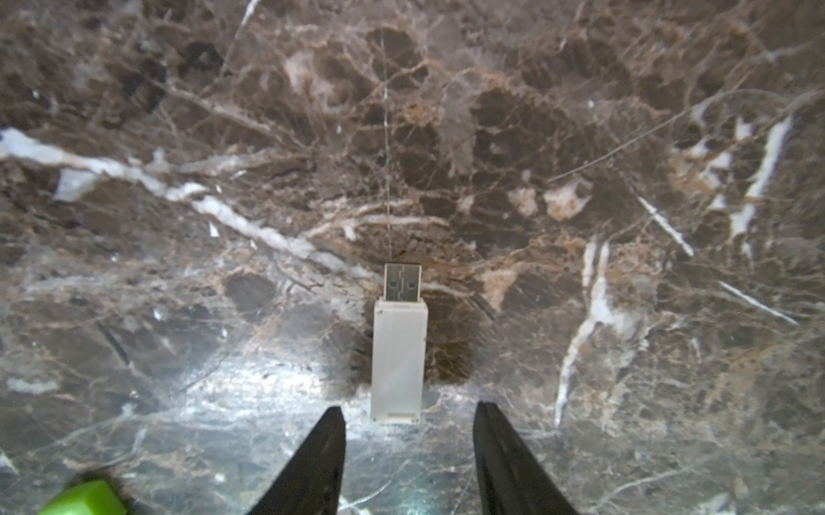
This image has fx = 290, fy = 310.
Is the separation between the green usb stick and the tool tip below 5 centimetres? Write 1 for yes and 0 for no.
0

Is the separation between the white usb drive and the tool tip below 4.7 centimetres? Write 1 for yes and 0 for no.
1

